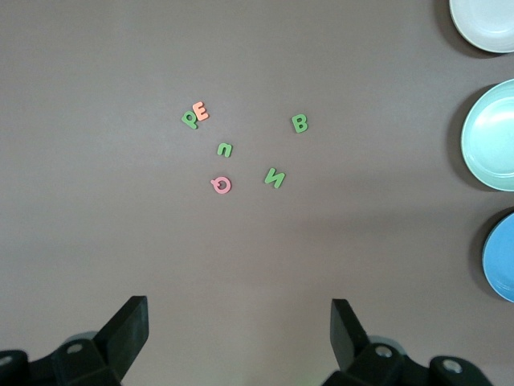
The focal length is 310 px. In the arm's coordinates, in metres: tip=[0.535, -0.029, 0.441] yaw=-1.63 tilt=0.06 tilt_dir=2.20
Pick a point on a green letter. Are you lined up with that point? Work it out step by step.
Green letter: pixel (271, 177)
Spot straight below the gripper: (264, 200)
Offset right in the picture: about 0.015 m
Offset up in the picture: about 0.044 m
Picture right, in the arm's axes = (cos(yaw), sin(yaw)) = (cos(-1.63), sin(-1.63)) = (-0.059, -0.998)
Picture up, in the arm's axes = (-sin(yaw), cos(yaw)) = (0.998, -0.059)
Move = offset right * picture right + offset up * picture up = 0.015 * (-0.059, -0.998) + 0.044 * (0.998, -0.059) = (0.043, -0.018) m
Target = tip + move = (0.535, -0.029) + (0.043, -0.018) = (0.578, -0.047) m
Length of the move = sqrt(0.043^2 + (-0.018)^2) = 0.047 m
Lined up (within 0.02 m)? 0.047 >= 0.02, so no
